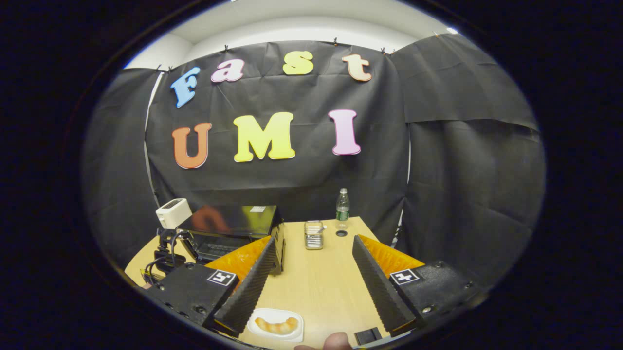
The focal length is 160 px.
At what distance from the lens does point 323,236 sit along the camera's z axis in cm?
63.1

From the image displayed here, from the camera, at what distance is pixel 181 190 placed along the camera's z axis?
75.9 cm

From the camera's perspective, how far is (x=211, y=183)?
801mm

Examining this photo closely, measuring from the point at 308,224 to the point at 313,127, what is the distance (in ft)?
1.94

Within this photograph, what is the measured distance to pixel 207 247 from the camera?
438 mm

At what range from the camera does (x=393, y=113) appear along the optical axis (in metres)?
0.85

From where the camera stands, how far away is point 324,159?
2.862 ft

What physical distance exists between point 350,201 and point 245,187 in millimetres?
641

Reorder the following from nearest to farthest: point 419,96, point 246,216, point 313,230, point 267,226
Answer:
point 267,226 → point 246,216 → point 313,230 → point 419,96

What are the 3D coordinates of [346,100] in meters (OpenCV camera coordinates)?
(0.207, -0.546, 0.828)

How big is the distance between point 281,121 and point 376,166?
0.65m

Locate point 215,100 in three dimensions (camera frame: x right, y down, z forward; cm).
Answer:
(-59.5, -54.6, 70.3)

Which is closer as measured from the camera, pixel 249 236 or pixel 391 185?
pixel 249 236

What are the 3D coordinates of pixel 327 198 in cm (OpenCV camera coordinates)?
(8.7, 12.8, 91.3)

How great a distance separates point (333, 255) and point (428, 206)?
0.69m

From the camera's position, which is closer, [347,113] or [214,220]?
[214,220]

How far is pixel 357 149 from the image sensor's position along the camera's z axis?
87.8 centimetres

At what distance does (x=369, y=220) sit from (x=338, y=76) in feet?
3.66

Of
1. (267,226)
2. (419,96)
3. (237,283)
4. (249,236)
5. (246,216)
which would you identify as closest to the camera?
(237,283)

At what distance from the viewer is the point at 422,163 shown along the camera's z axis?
2.594 ft

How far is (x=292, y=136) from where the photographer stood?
840mm

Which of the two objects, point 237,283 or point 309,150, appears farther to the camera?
point 309,150

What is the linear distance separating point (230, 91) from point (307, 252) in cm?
106.1
